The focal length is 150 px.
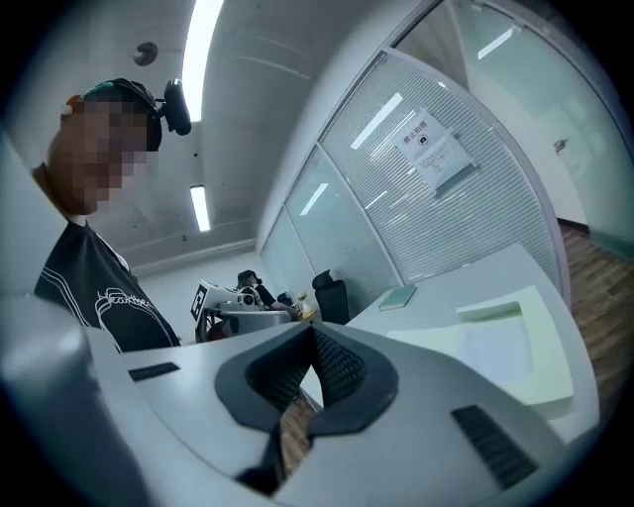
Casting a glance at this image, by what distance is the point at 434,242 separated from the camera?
34.25 inches

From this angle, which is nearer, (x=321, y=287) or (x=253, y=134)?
(x=321, y=287)

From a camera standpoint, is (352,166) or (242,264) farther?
(242,264)

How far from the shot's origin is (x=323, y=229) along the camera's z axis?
1.766 m

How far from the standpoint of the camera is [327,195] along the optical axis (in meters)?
1.578

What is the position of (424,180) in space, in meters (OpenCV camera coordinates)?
(0.741, -0.470, 0.819)

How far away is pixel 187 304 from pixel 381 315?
13.609 feet

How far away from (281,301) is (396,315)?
2837 mm

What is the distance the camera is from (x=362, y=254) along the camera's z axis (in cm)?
140.4

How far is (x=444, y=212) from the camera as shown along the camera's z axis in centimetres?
77.5

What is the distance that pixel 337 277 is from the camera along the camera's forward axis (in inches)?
69.74

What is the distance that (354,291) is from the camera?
159.5 cm

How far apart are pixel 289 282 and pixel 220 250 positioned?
217.4 cm

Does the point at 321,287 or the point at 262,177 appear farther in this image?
the point at 262,177

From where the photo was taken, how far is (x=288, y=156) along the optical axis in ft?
6.324

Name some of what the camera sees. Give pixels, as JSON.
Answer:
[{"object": "paper", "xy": [495, 347]}]

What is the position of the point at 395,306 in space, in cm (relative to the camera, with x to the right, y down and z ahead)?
(47.8, 32.9, 78.5)

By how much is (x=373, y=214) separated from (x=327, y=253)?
2.551ft
